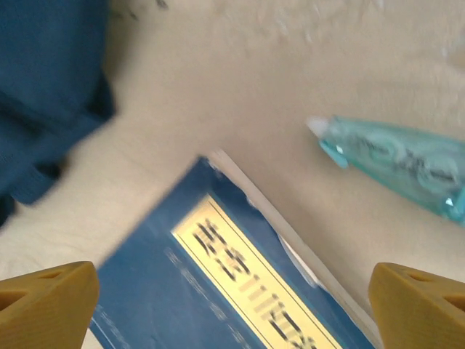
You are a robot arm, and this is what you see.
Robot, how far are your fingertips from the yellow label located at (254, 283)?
1.6in
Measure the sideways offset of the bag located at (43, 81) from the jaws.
3.5in to the left
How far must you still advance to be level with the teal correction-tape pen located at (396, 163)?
1.3in
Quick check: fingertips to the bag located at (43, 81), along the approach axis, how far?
2.7in
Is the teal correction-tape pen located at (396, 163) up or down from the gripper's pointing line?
up
